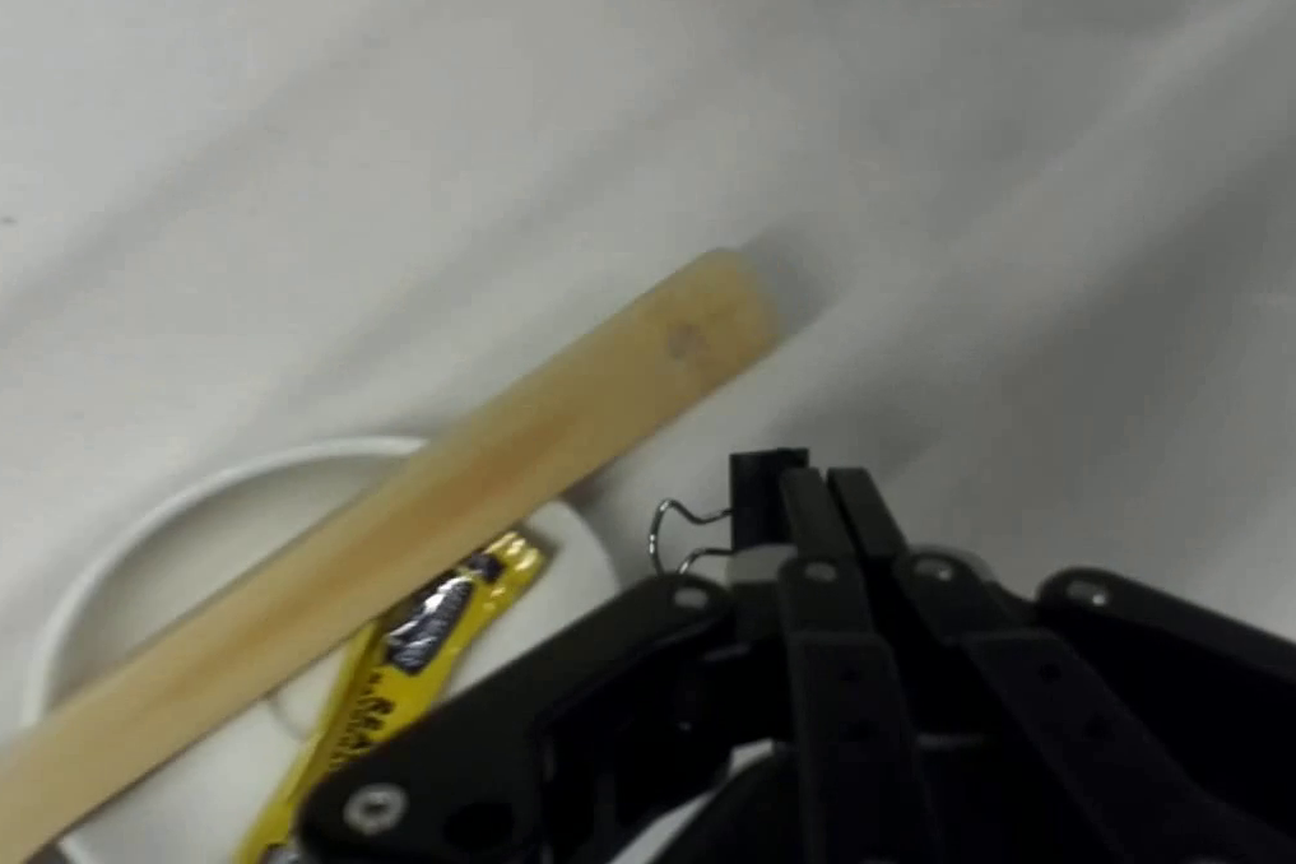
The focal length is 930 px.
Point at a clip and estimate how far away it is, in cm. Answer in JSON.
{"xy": [761, 493], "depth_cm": 18.8}
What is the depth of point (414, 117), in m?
0.183
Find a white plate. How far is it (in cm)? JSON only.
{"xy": [223, 506], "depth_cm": 18.3}
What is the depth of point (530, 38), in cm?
18.6
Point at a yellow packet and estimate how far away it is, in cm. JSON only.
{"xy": [399, 672], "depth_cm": 19.8}
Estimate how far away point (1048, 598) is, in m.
0.120
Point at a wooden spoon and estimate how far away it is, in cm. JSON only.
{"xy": [478, 469], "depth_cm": 17.8}
